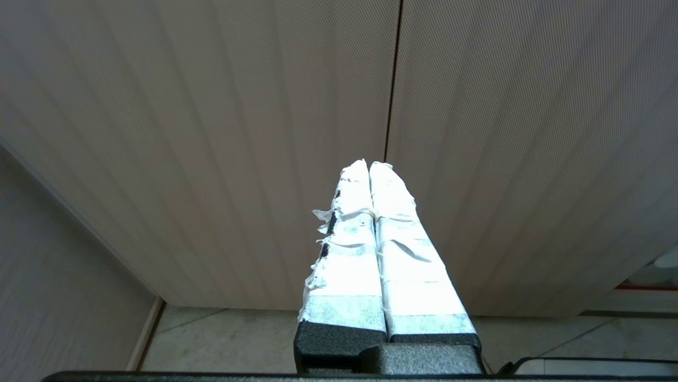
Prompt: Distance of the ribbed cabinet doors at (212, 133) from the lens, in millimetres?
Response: 354

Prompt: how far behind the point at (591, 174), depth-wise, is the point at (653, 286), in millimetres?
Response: 308

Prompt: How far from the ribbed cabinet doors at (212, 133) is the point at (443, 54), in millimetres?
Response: 234

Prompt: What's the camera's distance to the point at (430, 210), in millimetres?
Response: 440

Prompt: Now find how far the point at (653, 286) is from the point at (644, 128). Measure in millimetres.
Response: 552

